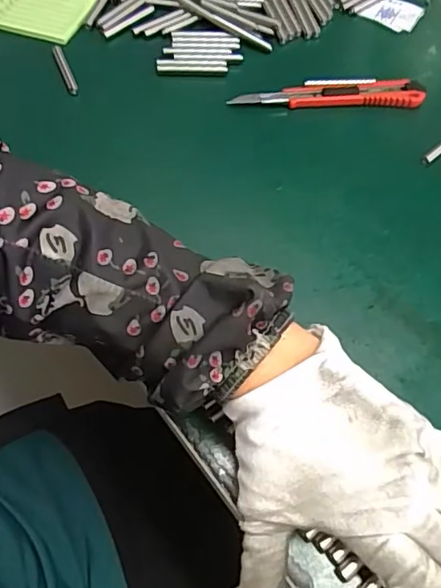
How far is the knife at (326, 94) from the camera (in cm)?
42.6
